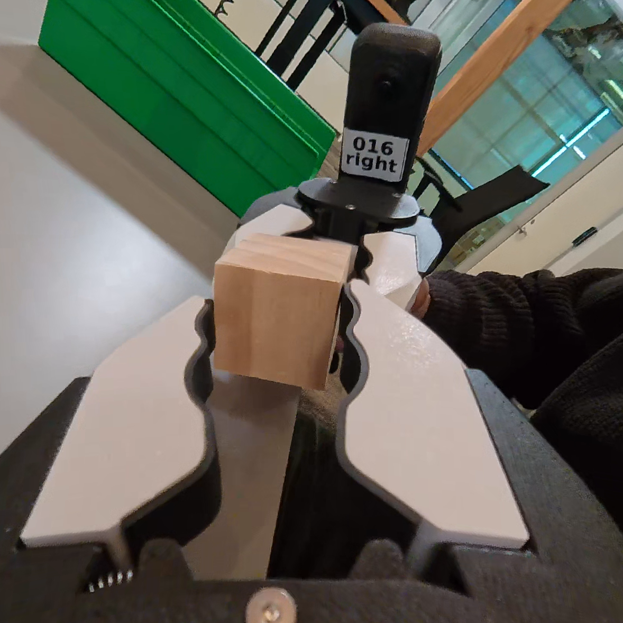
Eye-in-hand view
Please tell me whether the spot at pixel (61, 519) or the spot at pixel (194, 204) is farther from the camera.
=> the spot at pixel (194, 204)
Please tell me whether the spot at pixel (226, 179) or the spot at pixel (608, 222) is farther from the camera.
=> the spot at pixel (608, 222)
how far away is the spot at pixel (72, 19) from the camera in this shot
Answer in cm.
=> around 37.1 centimetres
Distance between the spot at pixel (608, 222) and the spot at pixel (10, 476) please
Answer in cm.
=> around 345.1 centimetres
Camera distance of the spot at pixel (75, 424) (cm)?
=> around 7.6 centimetres
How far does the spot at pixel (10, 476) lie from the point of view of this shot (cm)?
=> around 6.6 centimetres
